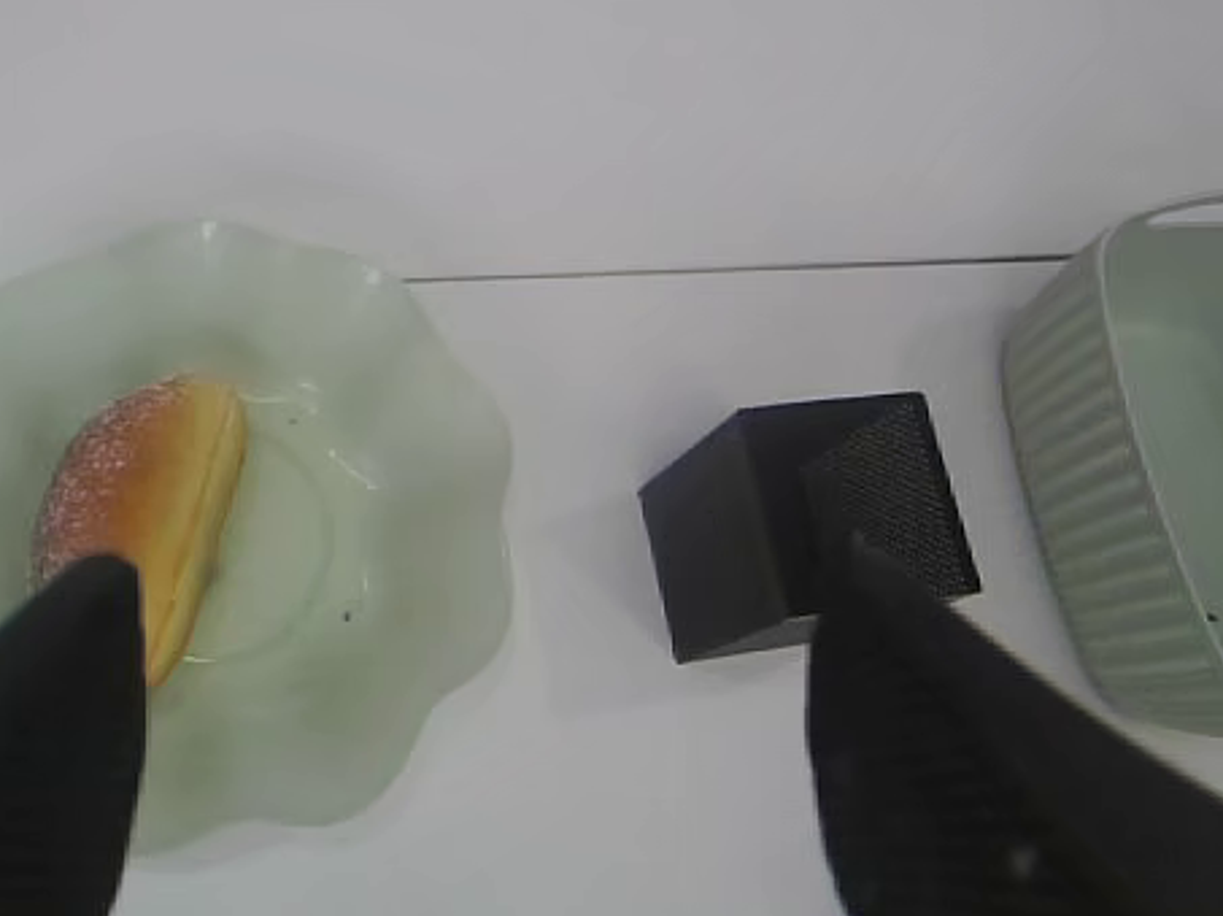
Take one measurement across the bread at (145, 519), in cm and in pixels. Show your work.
True size ≈ 6.2 cm
Edge pixels: (49, 488), (218, 544)
Size in pixels = √((218 - 49)² + (544 - 488)²) = 178 px
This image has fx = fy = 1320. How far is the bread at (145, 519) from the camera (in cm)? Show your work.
Distance = focal length × true size / size in pixels = 1320 × 6.2 / 178 = 46.0 cm
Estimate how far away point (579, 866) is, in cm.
49.4
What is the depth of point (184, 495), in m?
0.463
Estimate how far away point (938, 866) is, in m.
0.093
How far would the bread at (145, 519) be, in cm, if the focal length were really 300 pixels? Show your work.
Distance = focal length × true size / size in pixels = 300 × 6.2 / 178 = 10.4 cm
